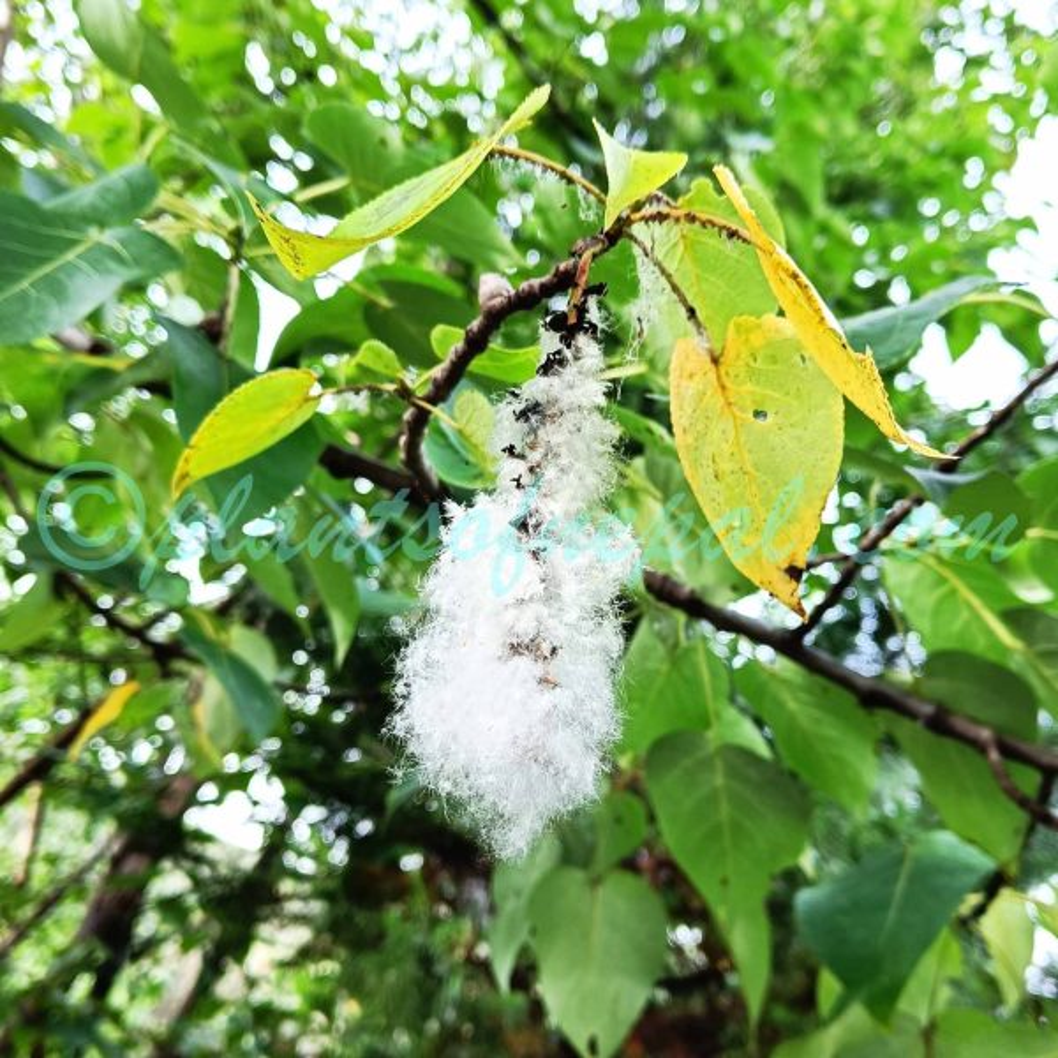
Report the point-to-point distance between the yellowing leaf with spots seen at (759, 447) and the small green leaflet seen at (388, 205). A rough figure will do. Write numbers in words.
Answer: One hundred twelve millimetres.
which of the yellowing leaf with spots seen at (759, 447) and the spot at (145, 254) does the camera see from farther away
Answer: The spot at (145, 254).
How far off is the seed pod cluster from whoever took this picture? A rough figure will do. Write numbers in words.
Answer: Three hundred fifty-nine millimetres.
